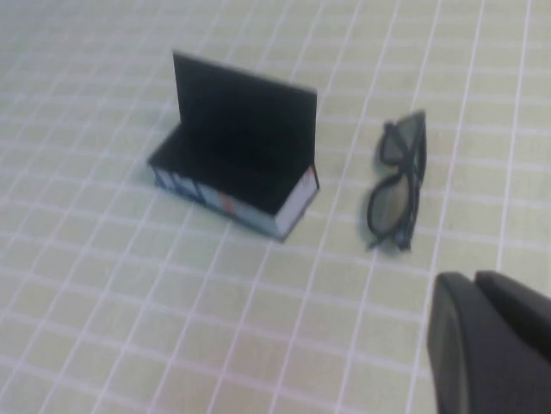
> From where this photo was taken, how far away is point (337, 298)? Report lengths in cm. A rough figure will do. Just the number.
44
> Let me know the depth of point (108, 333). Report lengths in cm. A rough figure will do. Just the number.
47
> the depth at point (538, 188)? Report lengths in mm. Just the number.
457
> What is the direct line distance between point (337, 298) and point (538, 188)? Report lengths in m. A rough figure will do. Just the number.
0.20
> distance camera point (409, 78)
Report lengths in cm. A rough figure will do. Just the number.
56
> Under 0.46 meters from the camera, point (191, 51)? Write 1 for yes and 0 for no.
0
